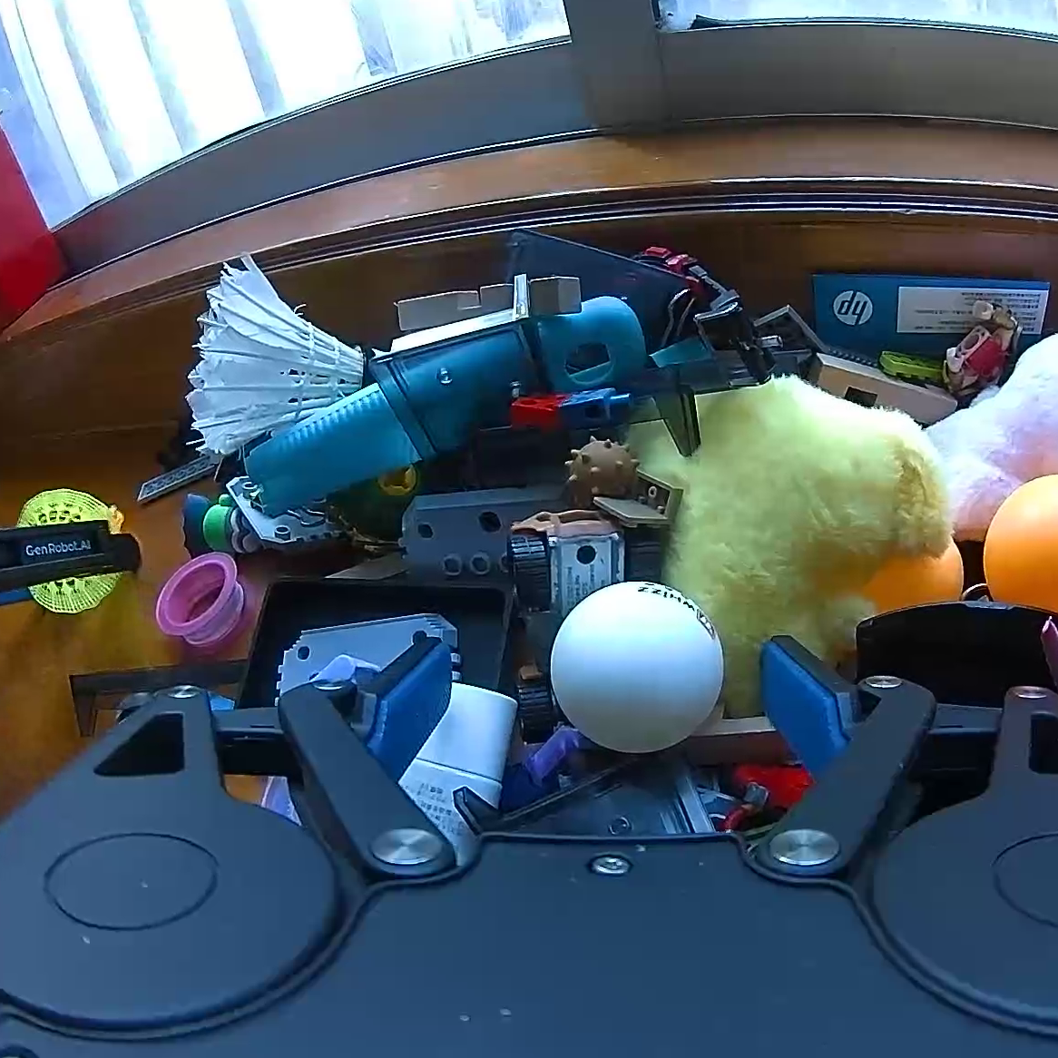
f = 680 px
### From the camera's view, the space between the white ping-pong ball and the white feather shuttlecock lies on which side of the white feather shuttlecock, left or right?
right

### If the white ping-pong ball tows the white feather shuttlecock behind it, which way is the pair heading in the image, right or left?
right

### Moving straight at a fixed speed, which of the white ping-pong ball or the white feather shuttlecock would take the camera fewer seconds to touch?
the white ping-pong ball

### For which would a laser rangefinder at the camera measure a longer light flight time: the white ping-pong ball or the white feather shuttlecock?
the white feather shuttlecock

